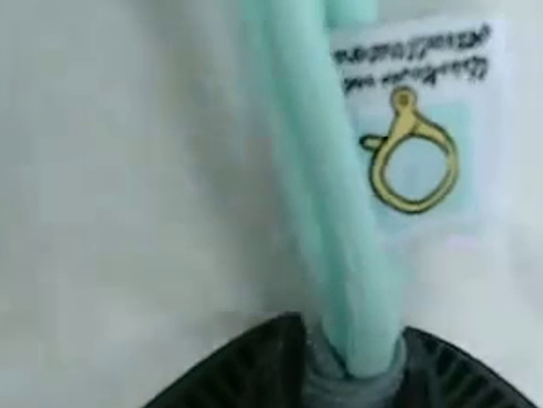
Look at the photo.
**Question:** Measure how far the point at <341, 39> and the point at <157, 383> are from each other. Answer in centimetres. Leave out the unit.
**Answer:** 7.1

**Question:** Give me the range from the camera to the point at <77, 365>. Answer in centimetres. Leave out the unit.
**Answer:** 15.2

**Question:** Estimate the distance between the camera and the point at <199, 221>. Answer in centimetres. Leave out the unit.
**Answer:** 14.3

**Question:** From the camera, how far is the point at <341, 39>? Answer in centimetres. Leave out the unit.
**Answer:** 12.9

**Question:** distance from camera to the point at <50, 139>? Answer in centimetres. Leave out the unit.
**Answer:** 14.1

